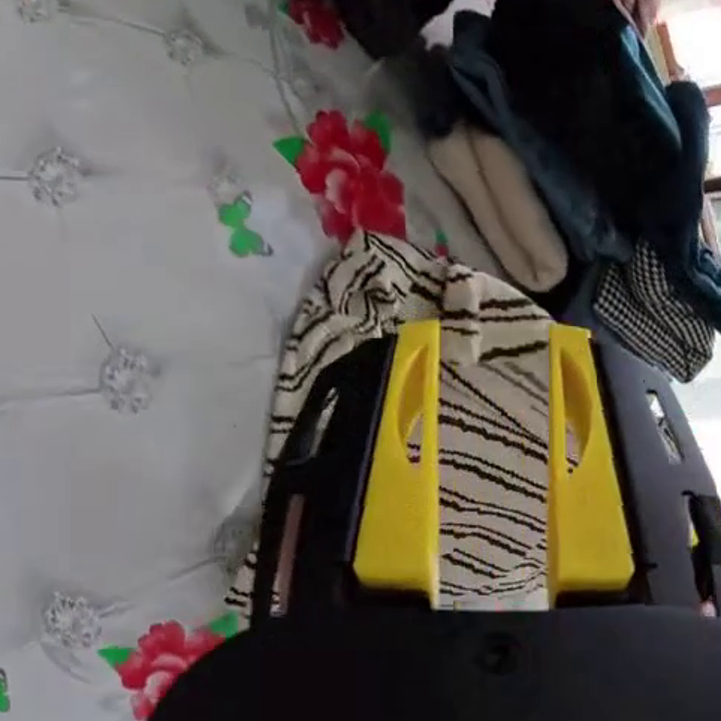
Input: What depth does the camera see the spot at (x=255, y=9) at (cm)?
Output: About 31.3 cm from the camera.
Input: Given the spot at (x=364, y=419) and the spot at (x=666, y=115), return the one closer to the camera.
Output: The spot at (x=364, y=419) is closest.
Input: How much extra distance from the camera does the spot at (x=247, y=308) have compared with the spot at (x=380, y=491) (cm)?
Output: Around 23.5 cm deeper.
